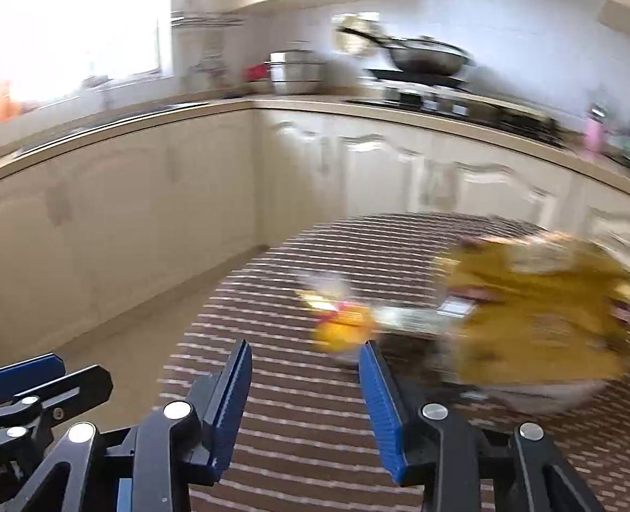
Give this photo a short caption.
Gripper facing a striped kitchen table
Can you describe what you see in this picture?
A blurry kitchen view shows a round table with a brown and white striped cover holding a yellow package and a small orange and yellow item, with cream cabinets and a counter with cookware behind it and gripper fingers in the foreground.
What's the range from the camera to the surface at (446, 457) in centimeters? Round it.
6 cm
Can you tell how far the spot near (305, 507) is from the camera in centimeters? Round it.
13 cm
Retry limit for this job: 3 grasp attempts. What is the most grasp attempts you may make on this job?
3 grasp attempts
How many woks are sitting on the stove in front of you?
There is one wok on the stove.
